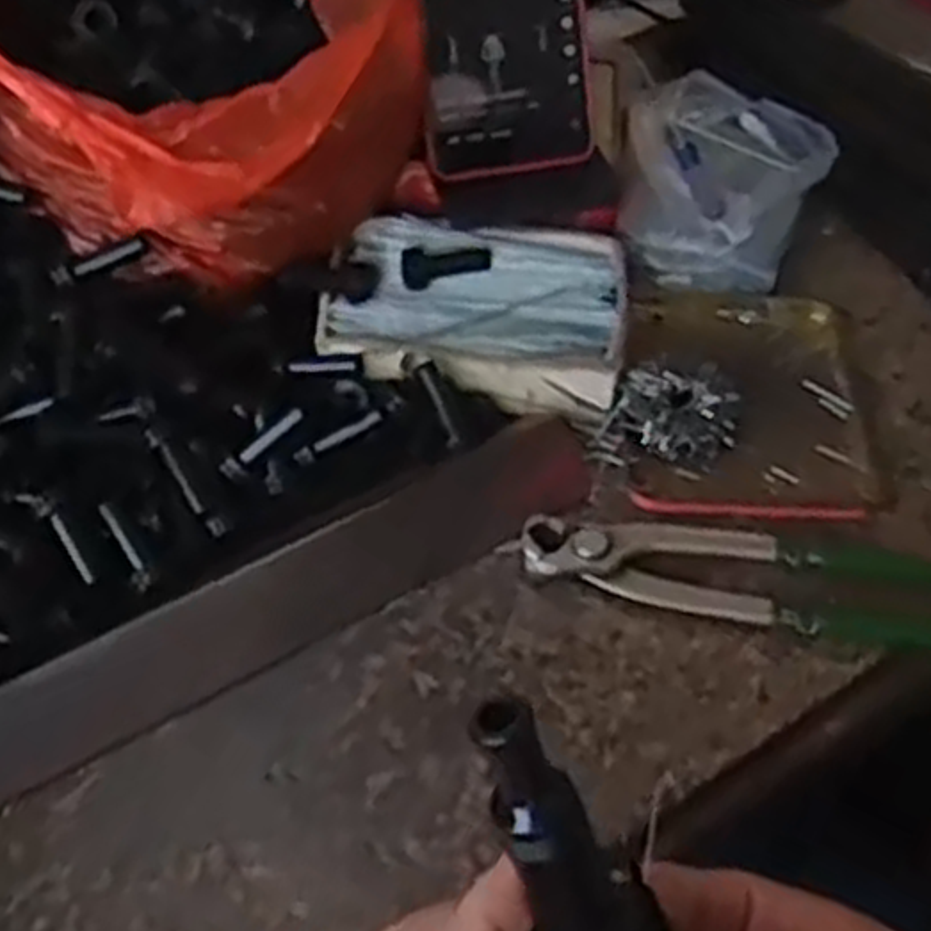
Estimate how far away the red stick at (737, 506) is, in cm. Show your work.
Opposite edges: (630, 501), (869, 518)
Real size ≈ 9.4 cm
Size in the image = √((869 − 630)² + (518 − 501)²) = 240 px
Focal length ≈ 1310 px
Distance from the camera = focal length × real size ÷ size in the image = 1310 × 9.4 ÷ 240 = 51.3 cm
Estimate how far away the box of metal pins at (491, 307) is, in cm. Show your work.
Opposite edges: (320, 297), (625, 338)
Real size ≈ 13.3 cm
Size in the image = √((625 − 320)² + (338 − 297)²) = 308 px
Distance from the camera = focal length × real size ÷ size in the image = 1310 × 13.3 ÷ 308 = 56.6 cm
